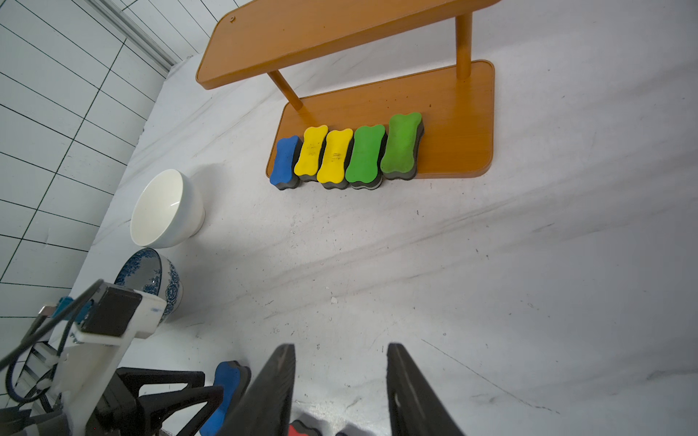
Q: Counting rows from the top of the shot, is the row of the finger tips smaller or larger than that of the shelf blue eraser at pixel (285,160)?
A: The row number is larger for the finger tips.
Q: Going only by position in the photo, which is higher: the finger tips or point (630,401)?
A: In the photo, the finger tips appear higher than point (630,401).
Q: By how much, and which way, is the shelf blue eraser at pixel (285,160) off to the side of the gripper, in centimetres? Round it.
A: 8 cm left, approximately.
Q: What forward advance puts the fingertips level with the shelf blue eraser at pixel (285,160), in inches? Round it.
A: Looks like 11 in.
